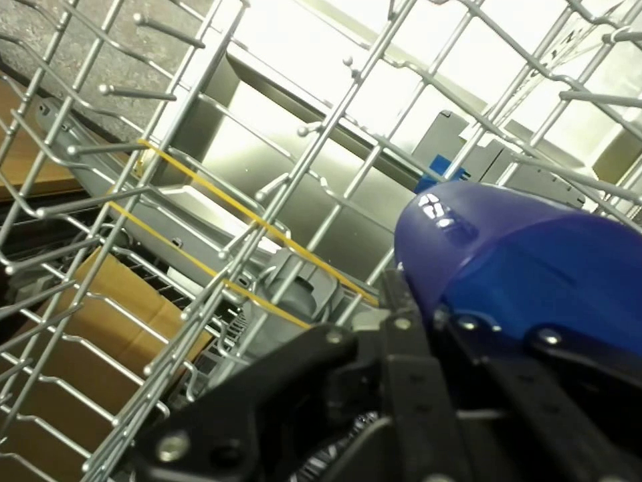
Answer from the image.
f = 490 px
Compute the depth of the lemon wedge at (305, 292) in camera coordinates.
No lemon wedge in this image
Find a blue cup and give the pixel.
(533, 258)
